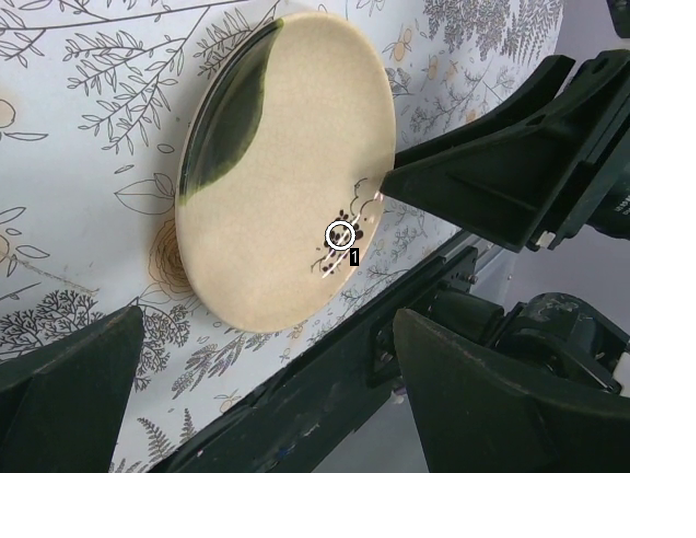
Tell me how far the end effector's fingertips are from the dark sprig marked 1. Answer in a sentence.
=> Measured at the fingertips, my distance to the dark sprig marked 1 is 4.9 in.
